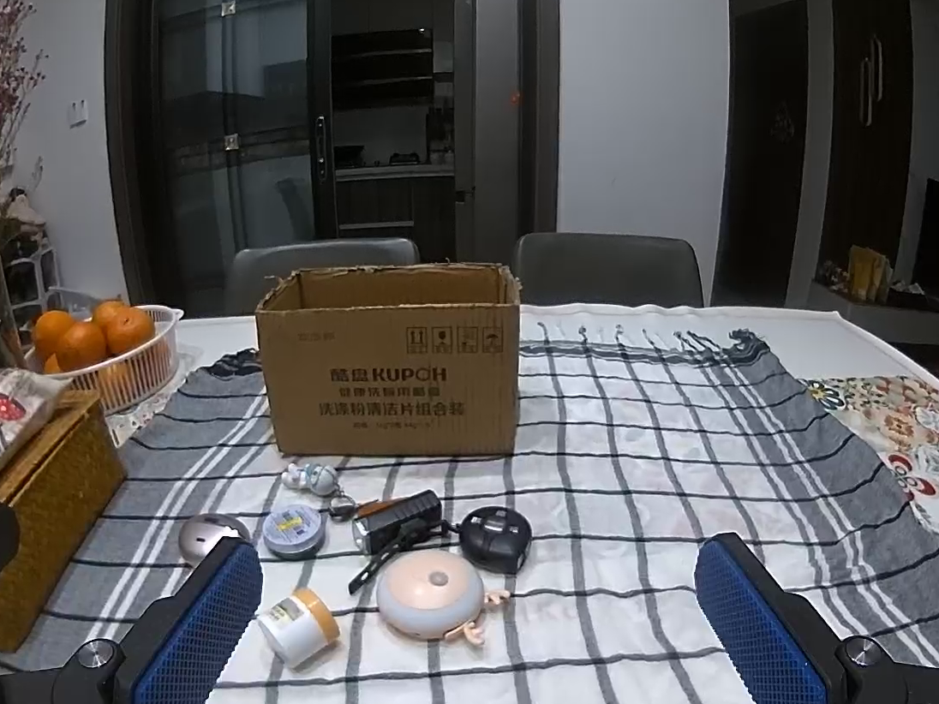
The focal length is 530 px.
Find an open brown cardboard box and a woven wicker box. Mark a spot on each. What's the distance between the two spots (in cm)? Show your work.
Open brown cardboard box: at (392, 381), depth ≈ 46.0 cm
Woven wicker box: at (50, 484), depth ≈ 32.8 cm
Difference across the image ≈ 29.4 cm
Depth difference = 46.0 − 32.8 = 13.2 cm
Total distance = √(difference across the image² + depth difference²) = √(29.4² + 13.2²) = 32.2 cm
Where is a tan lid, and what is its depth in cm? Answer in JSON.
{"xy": [319, 616], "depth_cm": 29.1}
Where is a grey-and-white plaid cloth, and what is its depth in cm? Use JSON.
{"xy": [555, 698], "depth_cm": 27.4}
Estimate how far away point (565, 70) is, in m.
1.41
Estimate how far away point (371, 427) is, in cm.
48.2
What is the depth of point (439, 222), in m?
3.49
